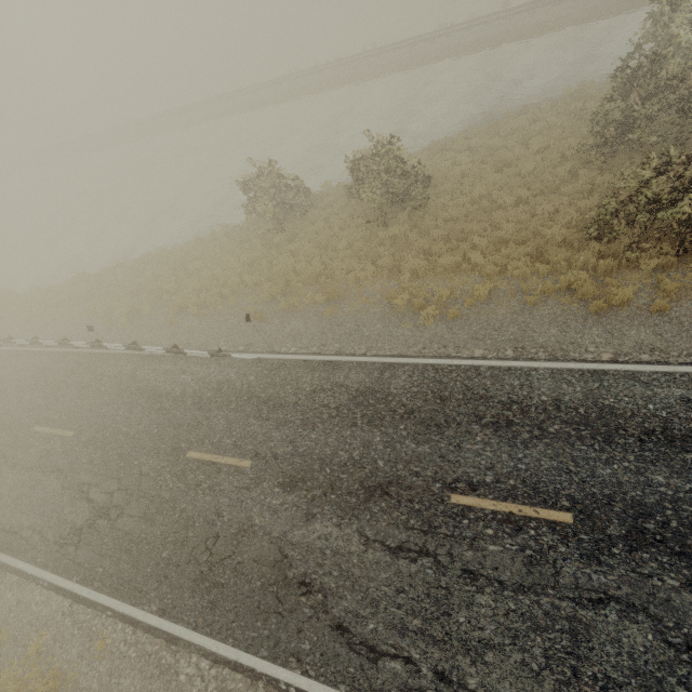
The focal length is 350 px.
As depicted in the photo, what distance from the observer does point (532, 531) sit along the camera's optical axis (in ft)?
21.9

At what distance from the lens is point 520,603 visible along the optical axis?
6109mm

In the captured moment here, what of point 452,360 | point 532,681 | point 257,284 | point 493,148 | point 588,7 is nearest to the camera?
point 532,681

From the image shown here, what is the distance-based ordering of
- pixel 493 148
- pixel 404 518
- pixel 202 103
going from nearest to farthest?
pixel 404 518, pixel 493 148, pixel 202 103

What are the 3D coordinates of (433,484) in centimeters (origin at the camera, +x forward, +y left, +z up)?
(769, -193, -309)

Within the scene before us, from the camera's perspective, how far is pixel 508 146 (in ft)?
51.6

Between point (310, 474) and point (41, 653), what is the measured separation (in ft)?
24.6

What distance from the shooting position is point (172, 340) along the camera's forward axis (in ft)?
46.4

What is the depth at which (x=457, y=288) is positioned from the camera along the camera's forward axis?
1145cm

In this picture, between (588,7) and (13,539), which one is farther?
(588,7)

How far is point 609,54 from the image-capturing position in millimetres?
19219

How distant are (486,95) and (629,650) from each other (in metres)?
25.0

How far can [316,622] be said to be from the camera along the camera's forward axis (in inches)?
269

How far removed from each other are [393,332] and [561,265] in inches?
220

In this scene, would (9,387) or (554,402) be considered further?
(9,387)

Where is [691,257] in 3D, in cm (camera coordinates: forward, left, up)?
(948, -946, 241)

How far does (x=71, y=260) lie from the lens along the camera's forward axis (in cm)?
2380

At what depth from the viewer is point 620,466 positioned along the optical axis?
691 centimetres

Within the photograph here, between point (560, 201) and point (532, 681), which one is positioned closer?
point (532, 681)
